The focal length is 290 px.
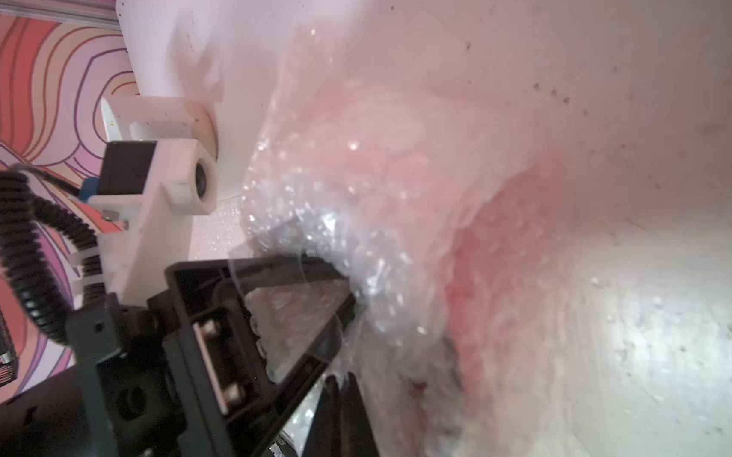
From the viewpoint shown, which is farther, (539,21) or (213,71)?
(213,71)

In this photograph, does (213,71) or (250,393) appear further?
(213,71)

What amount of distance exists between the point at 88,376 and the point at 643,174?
0.186 m

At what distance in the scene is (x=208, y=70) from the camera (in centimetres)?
31.1

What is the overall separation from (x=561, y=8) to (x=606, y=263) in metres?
0.089

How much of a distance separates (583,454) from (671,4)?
16.7cm

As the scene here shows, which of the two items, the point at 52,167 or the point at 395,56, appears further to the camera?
the point at 52,167

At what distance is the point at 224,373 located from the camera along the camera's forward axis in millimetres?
90

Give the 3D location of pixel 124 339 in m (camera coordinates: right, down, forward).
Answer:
(-0.077, 0.033, 0.086)

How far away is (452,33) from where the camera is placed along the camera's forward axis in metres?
0.131

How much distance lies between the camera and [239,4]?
239 mm

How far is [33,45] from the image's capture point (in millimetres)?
461

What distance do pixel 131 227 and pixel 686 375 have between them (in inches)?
9.07

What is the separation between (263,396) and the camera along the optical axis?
0.303 feet

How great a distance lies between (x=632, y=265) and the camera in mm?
112

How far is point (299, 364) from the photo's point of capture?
100 mm

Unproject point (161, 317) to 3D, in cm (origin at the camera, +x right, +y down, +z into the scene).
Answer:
(-7.8, 3.2, 10.4)
